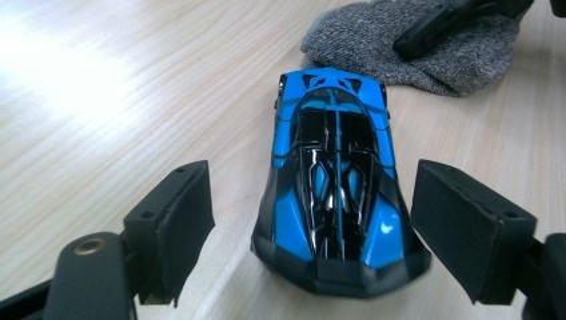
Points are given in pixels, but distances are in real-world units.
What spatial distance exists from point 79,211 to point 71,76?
0.390 ft

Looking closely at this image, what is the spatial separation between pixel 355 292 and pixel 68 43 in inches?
11.04

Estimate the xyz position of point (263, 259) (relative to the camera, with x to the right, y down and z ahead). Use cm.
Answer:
(-0.7, 3.7, 10.6)

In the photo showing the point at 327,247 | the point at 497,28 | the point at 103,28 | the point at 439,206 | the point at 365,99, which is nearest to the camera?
the point at 439,206

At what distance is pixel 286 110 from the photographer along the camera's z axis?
160mm

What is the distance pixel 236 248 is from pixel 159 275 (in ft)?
0.269

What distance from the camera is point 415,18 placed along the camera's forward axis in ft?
0.657

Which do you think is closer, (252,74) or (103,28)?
(252,74)

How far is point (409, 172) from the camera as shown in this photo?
0.567 feet

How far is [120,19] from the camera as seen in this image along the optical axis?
0.259 m

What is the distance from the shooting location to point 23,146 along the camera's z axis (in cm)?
17.3

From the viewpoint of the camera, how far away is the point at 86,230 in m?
0.144

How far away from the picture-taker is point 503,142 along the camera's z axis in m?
0.191

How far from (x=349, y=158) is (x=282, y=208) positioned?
0.130ft

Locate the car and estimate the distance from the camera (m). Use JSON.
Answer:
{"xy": [334, 180], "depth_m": 0.127}

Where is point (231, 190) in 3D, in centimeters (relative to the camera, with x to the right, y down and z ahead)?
(-2.8, 1.7, 16.1)

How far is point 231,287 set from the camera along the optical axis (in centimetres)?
13.1

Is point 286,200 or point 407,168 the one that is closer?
point 286,200
